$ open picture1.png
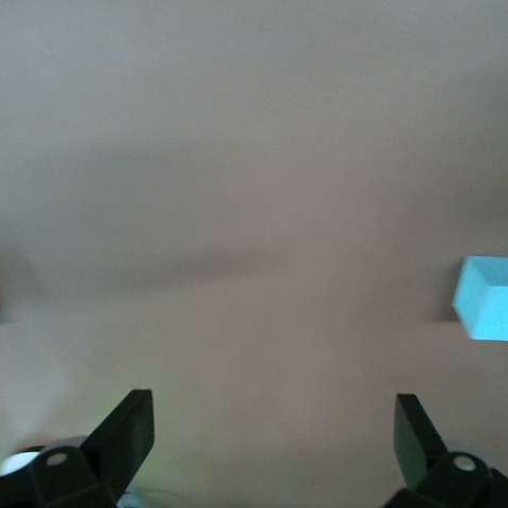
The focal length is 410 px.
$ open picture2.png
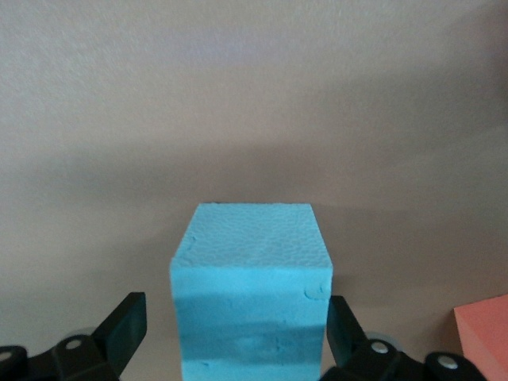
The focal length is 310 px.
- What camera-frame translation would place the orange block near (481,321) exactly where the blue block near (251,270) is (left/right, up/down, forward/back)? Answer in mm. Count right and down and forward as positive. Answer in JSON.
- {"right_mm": -129, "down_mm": -45, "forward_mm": -65}
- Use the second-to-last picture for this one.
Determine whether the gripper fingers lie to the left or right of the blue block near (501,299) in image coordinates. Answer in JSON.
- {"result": "left"}
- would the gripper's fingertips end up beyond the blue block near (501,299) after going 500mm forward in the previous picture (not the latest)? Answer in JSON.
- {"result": true}
